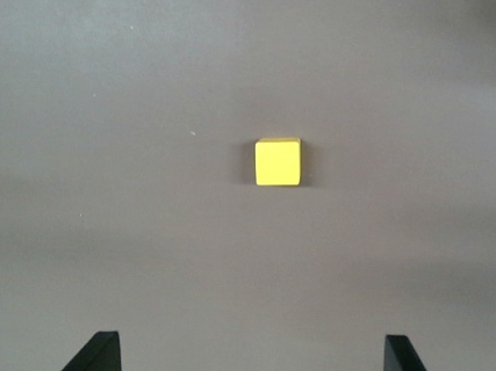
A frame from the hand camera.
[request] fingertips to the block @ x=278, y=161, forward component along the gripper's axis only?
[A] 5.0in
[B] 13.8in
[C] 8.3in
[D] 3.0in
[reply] B
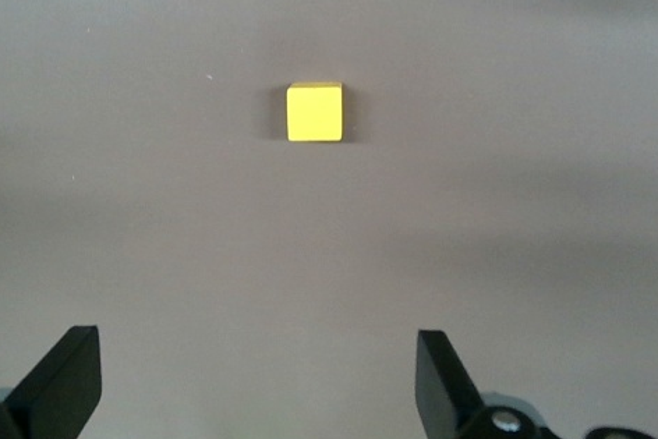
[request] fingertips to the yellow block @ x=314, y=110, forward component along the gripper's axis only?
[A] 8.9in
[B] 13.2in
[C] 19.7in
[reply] B
